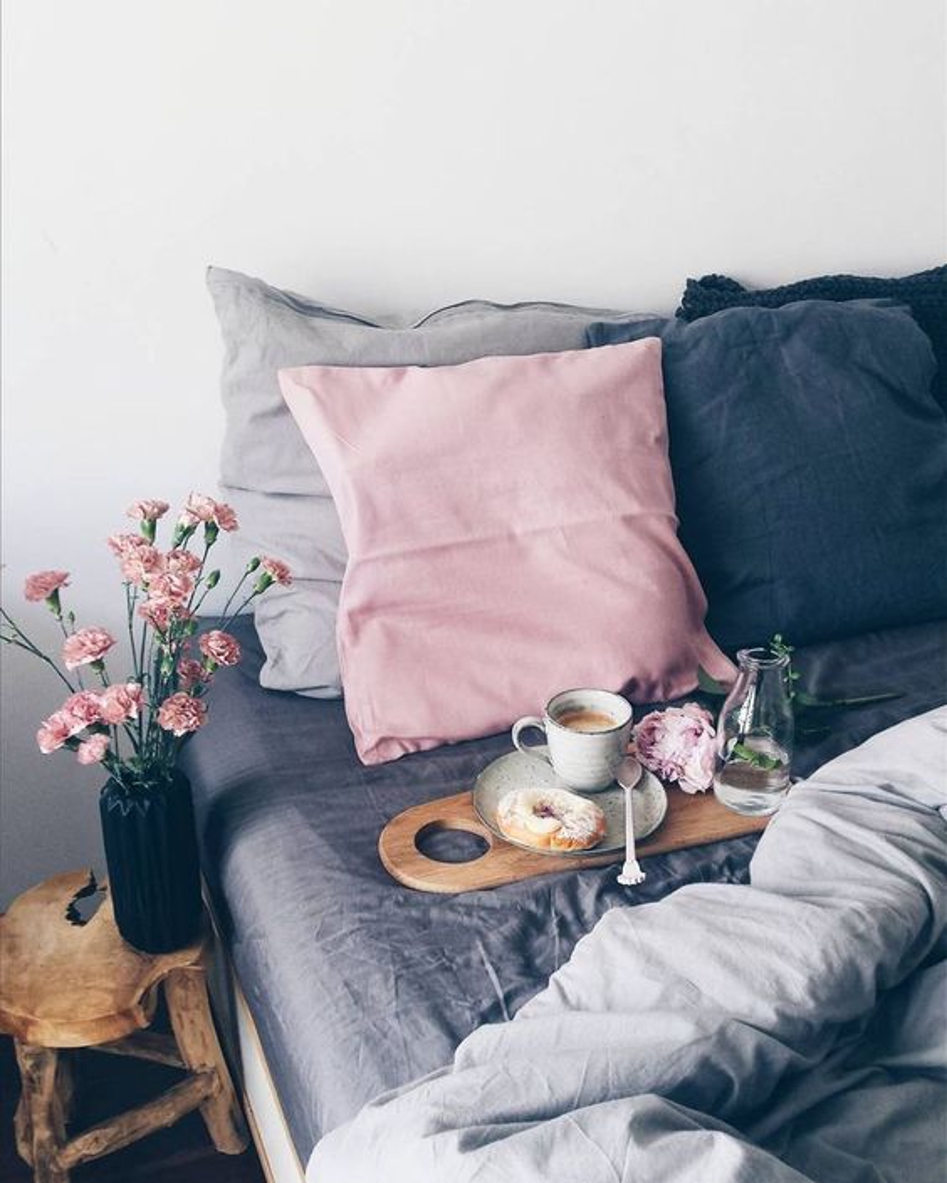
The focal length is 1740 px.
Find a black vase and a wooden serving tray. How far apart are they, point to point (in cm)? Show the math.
Black vase: at (153, 863), depth ~ 188.9 cm
Wooden serving tray: at (526, 863), depth ~ 181.3 cm
Gap across the image ~ 40.2 cm
Depth gap = 188.9 - 181.3 = 7.6 cm
Distance = sqrt(gap across the image**2 + depth gap**2) = sqrt(40.2**2 + 7.6**2) = 40.9 cm
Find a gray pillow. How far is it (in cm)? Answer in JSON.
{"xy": [291, 465], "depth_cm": 211.7}
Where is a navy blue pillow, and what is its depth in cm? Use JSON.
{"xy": [806, 465], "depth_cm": 224.0}
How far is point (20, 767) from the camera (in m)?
2.336
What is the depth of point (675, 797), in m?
1.915
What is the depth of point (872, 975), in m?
1.550
